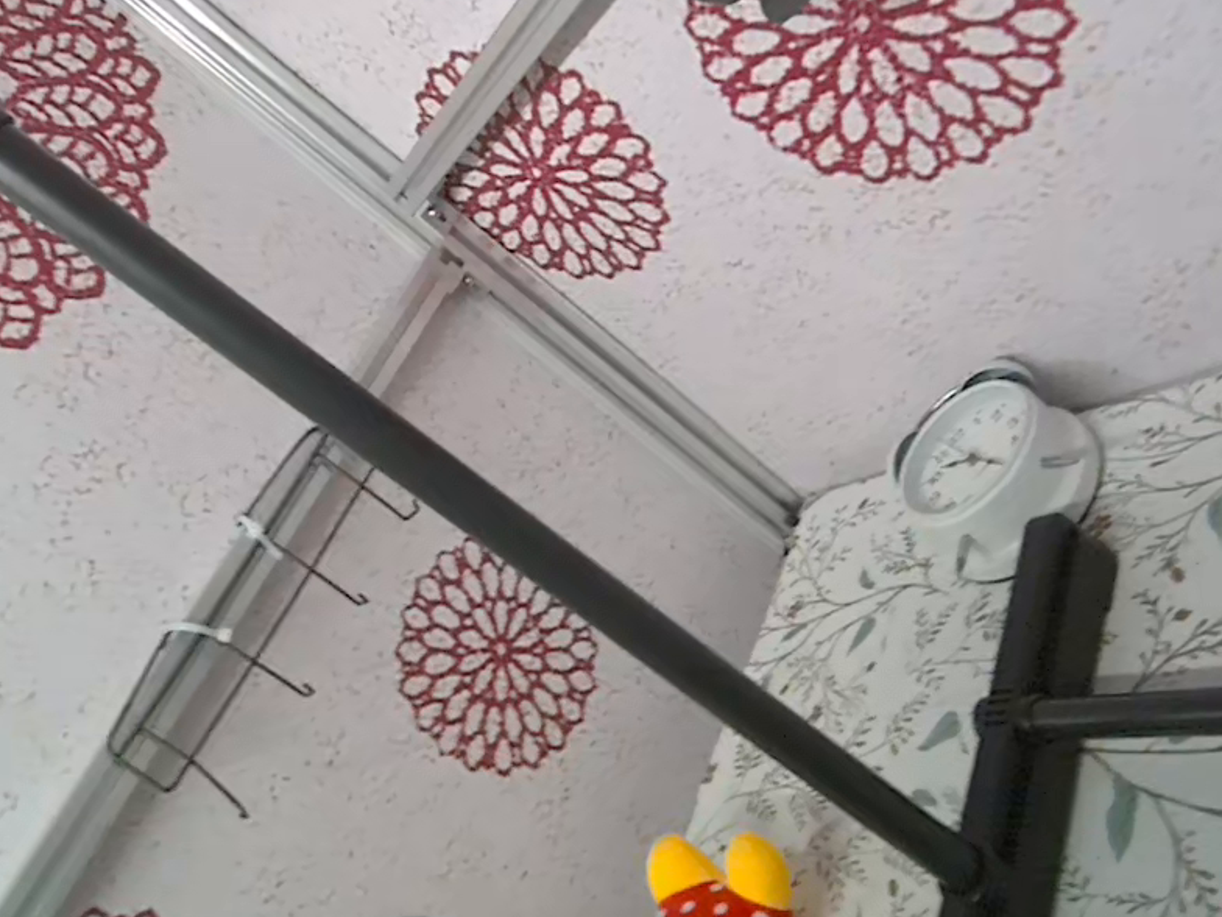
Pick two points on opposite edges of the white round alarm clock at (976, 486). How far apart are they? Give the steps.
Actual size ~ 10.9 cm
Edge pixels: (919, 534), (1066, 412)
Size in the image = sqrt((1066 - 919)**2 + (534 - 412)**2) = 191 px
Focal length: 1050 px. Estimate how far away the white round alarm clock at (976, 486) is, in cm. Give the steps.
Depth = focal length * actual size / size in the image = 1050 * 10.9 / 191 = 59.9 cm
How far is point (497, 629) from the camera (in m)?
0.817
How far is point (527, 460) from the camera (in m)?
0.867
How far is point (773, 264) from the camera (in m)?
0.739
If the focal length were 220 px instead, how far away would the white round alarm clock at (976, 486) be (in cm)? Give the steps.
Depth = focal length * actual size / size in the image = 220 * 10.9 / 191 = 12.6 cm
